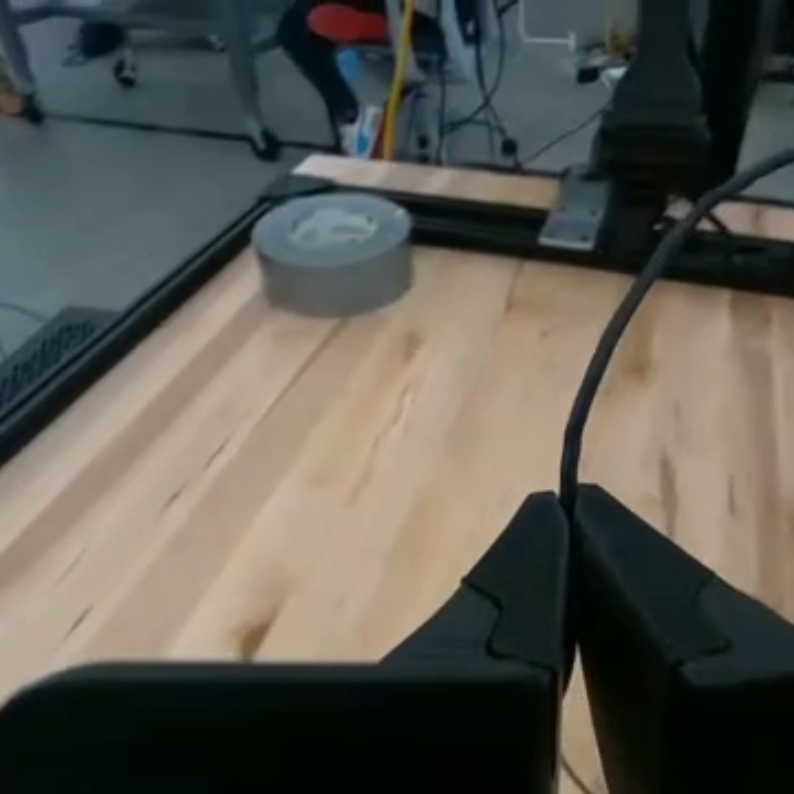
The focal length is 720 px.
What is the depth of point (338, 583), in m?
0.402
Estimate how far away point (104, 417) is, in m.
0.502
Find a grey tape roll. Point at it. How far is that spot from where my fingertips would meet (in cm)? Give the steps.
Where the fingertips would meet: at (561, 528), depth ≈ 11.0 cm
Grey tape roll: at (329, 241), depth ≈ 61.2 cm
Forward = object depth - fingertip depth = 61.2 - 11.0 = 50.2 cm
Right of the fingertips ≈ -15.2 cm
Down from the fingertips ≈ -15.8 cm
Total distance = √(forward² + right² + down²) = √(50.2² + (-15.2)² + (-15.8)²) = 54.8 cm
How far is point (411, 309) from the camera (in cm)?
61.3
